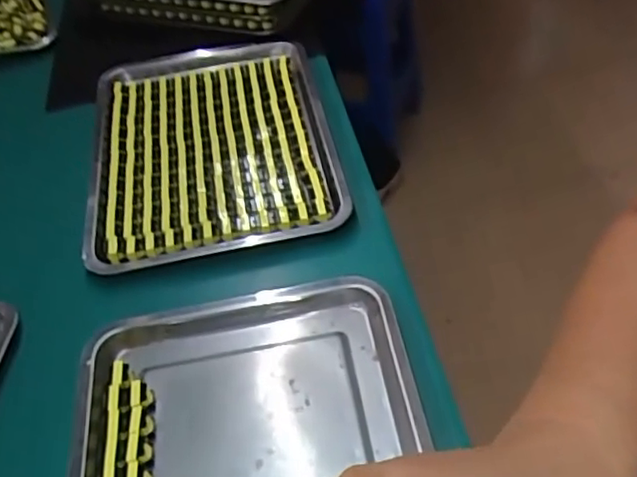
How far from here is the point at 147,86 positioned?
0.91 metres

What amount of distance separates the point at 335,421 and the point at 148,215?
328mm

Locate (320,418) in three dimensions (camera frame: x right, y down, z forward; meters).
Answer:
(0.001, 0.155, 0.553)

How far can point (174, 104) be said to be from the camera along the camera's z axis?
2.898 ft

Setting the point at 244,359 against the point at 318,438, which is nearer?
the point at 318,438

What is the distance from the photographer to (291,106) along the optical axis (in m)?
0.84

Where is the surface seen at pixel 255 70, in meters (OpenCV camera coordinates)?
(-0.091, -0.242, 0.920)

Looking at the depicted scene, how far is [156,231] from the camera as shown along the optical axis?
2.333 ft

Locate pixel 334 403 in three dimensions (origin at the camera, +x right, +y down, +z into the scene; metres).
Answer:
(0.014, 0.145, 0.562)

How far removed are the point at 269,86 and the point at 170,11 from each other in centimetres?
29.3

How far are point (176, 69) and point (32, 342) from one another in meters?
0.45

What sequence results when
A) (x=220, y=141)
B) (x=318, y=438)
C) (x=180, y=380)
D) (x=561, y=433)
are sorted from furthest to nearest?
(x=220, y=141) > (x=180, y=380) > (x=318, y=438) > (x=561, y=433)

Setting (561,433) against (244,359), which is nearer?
(561,433)

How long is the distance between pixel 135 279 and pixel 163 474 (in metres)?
0.23

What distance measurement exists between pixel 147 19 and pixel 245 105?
0.33 m

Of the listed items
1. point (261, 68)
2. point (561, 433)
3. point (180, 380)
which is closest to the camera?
point (561, 433)

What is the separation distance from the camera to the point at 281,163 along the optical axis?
2.488 ft

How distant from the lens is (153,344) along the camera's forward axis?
0.62 meters

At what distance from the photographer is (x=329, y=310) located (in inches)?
24.55

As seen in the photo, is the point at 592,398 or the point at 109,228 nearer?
the point at 592,398

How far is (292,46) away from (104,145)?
12.15 inches

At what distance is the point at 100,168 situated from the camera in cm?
82.2

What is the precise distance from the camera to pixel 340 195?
729 millimetres
